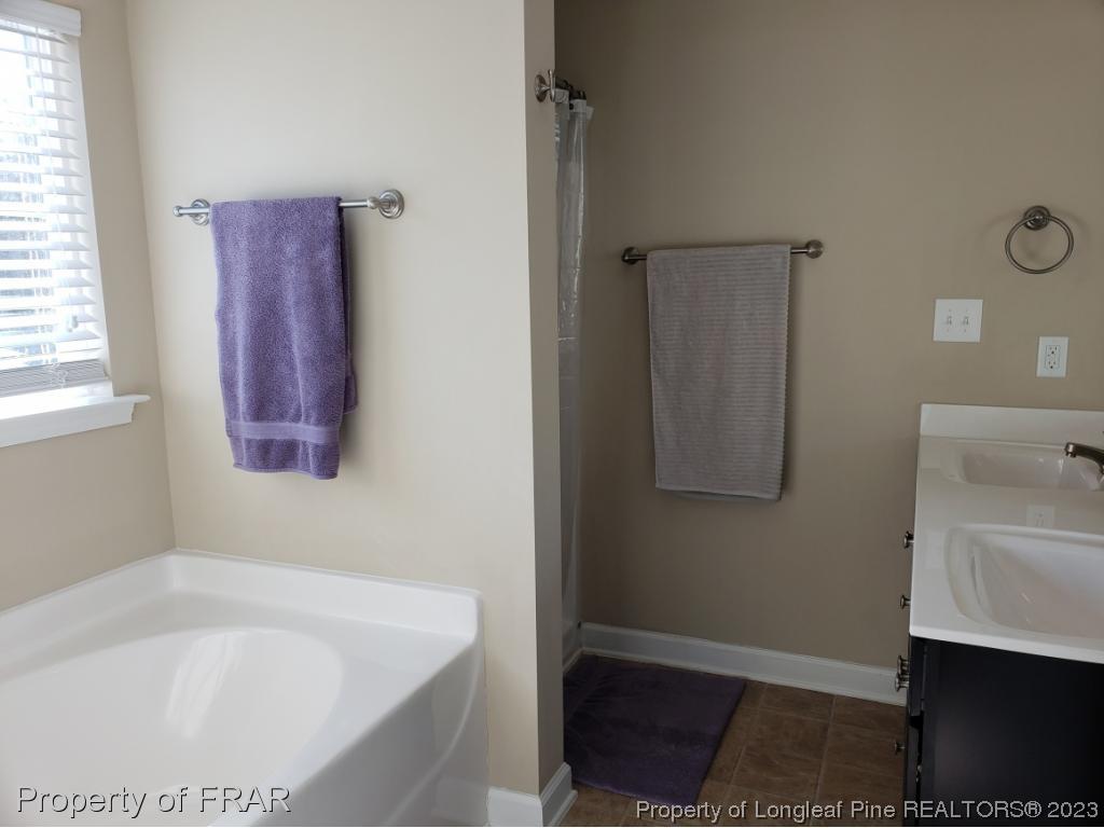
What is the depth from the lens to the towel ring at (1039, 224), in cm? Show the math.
Opposite edges: (1060, 217), (1017, 270)
Real size parallel to the image plane ~ 19.2 cm
Size in pixels = sqrt((1060 - 1017)**2 + (270 - 217)**2) = 68 px
Focal length ~ 830 px
Distance = focal length * real size / size in pixels = 830 * 19.2 / 68 = 234.4 cm
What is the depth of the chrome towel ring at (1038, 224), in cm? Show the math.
Opposite edges: (1060, 217), (1017, 270)
Real size parallel to the image plane ~ 19.1 cm
Size in pixels = sqrt((1060 - 1017)**2 + (270 - 217)**2) = 68 px
Distance = focal length * real size / size in pixels = 830 * 19.1 / 68 = 233.1 cm
